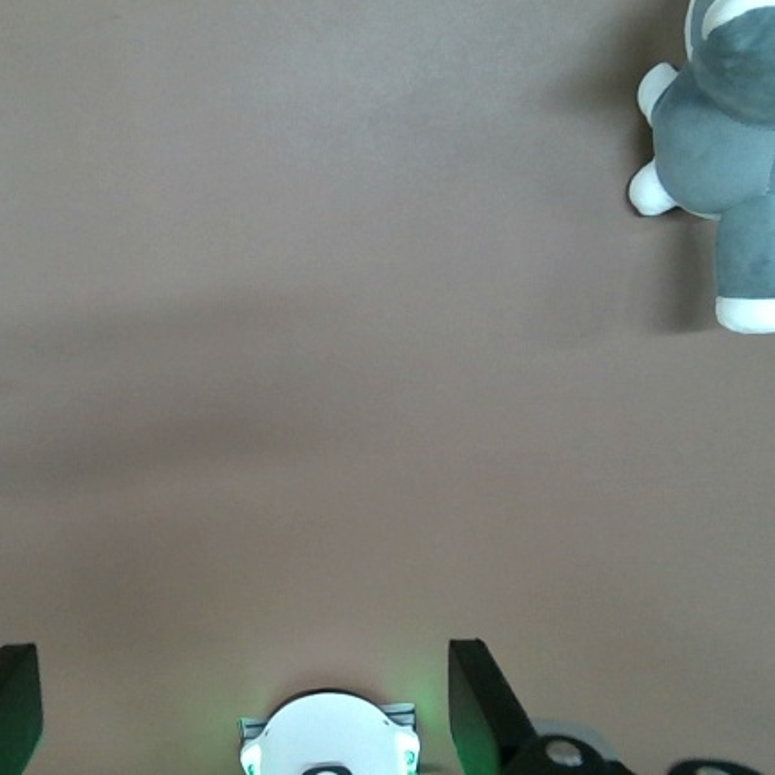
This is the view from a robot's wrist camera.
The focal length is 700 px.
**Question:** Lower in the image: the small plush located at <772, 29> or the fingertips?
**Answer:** the fingertips

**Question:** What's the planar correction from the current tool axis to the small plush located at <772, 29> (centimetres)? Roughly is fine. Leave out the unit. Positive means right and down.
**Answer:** (28, -24)

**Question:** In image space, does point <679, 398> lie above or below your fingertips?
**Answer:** above

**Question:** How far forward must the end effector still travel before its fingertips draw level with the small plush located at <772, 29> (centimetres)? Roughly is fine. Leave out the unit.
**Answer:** 25

